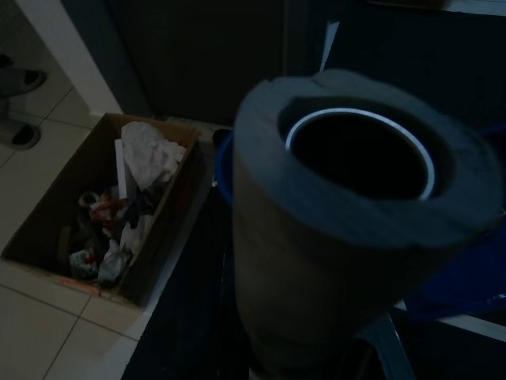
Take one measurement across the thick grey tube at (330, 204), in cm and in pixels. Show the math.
Real size ~ 3.8 cm
Endpoints: (243, 101), (407, 294)
Size in pixels = sqrt((407 - 243)**2 + (294 - 101)**2) = 253 px
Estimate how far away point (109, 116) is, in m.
0.94
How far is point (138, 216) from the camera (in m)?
0.80
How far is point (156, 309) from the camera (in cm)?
80.7
